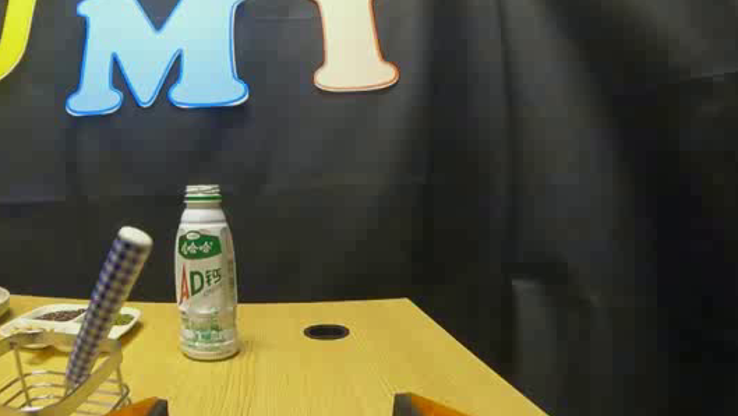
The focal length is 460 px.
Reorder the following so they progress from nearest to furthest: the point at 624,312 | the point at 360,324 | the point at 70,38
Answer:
1. the point at 360,324
2. the point at 624,312
3. the point at 70,38

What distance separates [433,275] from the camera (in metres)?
0.84

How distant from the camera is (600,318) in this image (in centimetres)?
65.9

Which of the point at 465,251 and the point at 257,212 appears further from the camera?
the point at 465,251

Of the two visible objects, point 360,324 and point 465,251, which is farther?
point 465,251

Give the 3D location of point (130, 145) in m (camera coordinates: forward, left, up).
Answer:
(0.724, 0.417, 0.132)

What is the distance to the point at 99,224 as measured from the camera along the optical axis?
0.70 meters

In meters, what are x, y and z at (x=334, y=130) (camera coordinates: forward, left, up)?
(0.819, 0.061, 0.162)

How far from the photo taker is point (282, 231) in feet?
2.58

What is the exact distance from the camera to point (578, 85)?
2.381 feet

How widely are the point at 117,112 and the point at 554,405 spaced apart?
99.0cm

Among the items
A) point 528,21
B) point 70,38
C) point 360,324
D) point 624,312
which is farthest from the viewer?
point 528,21

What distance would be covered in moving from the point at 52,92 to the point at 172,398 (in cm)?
70.8

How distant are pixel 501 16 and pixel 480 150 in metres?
0.34

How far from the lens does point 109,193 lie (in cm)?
71.0

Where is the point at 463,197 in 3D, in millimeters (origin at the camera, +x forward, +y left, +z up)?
(864, -183, 24)

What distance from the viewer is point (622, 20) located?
59.1 cm

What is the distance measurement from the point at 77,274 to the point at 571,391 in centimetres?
90.4

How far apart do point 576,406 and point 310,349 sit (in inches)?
20.21

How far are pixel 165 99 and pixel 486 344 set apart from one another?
2.671 ft

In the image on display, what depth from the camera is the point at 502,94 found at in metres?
0.89

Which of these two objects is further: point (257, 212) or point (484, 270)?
point (484, 270)

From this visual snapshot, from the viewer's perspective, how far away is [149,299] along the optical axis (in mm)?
718
